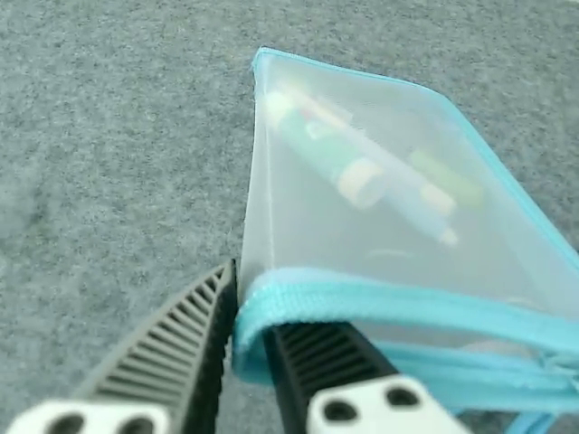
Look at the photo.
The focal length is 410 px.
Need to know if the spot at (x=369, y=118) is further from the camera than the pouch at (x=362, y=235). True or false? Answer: true
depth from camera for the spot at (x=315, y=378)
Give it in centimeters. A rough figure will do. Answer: 8 centimeters
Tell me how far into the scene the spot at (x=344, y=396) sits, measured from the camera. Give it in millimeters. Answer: 74 millimeters
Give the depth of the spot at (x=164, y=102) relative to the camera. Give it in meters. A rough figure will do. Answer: 0.26 meters
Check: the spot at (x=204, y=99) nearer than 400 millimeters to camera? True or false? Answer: true
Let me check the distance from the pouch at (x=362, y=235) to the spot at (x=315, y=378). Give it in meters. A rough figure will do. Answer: 0.14 meters
